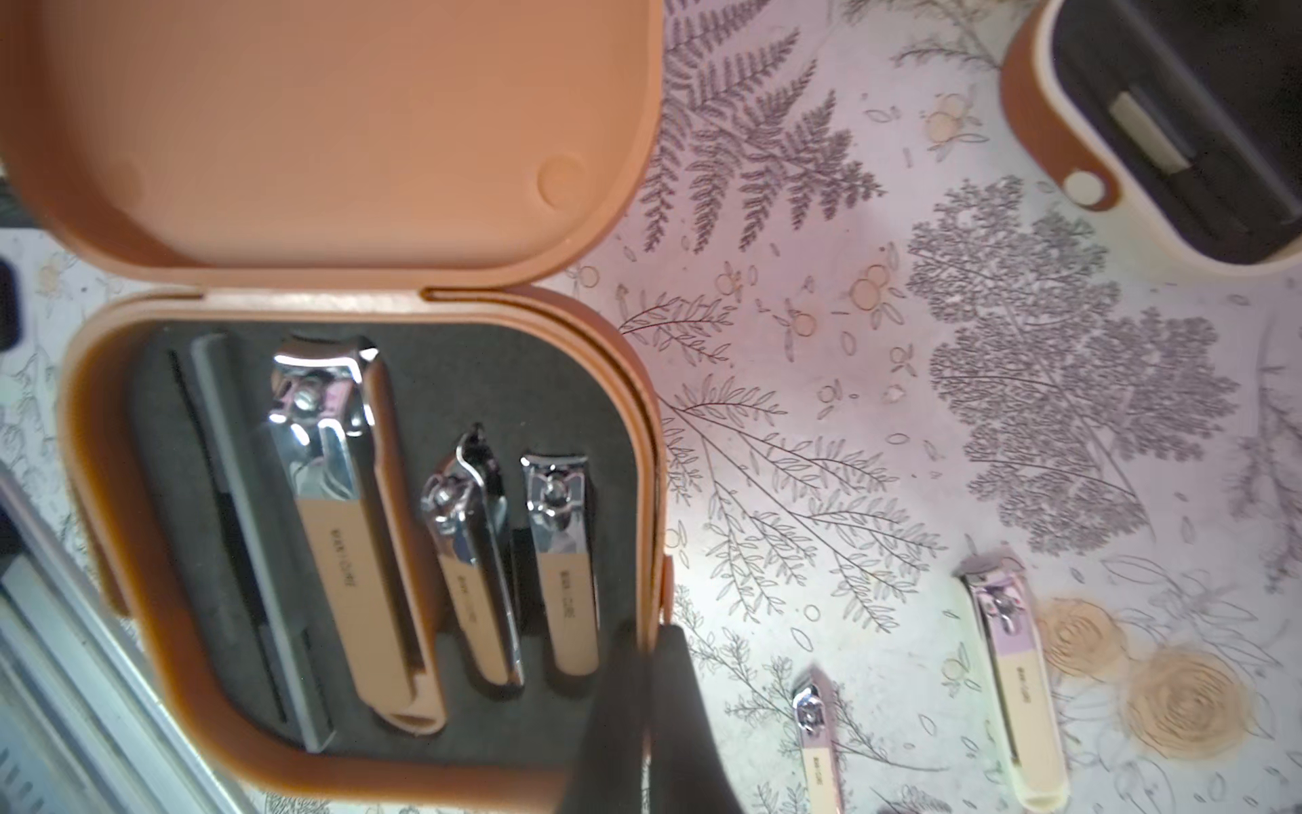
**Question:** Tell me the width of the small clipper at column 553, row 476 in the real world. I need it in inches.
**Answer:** 0.4 in.

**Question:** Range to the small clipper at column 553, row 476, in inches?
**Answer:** 3.5 in.

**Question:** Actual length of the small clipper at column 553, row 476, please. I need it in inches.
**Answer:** 1.9 in.

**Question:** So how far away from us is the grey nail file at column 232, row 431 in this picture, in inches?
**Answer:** 3.4 in.

